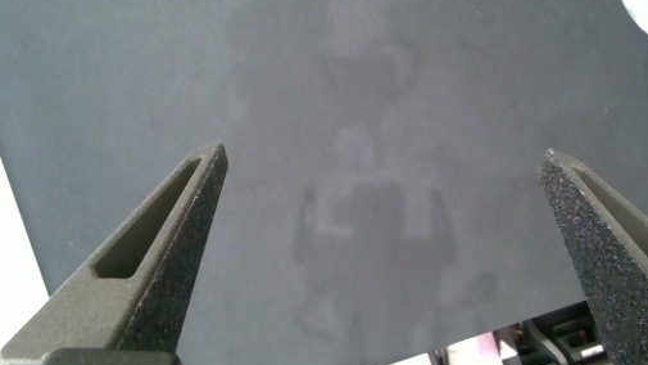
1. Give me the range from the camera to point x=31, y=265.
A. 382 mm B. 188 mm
A. 382 mm
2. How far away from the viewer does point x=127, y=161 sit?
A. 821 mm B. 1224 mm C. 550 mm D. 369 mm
D. 369 mm
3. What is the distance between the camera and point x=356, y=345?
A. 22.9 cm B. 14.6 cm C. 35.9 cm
C. 35.9 cm
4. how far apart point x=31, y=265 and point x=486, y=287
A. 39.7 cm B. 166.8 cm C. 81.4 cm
A. 39.7 cm
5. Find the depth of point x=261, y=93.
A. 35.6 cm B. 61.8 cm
A. 35.6 cm
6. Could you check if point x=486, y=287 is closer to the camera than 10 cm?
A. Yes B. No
B. No
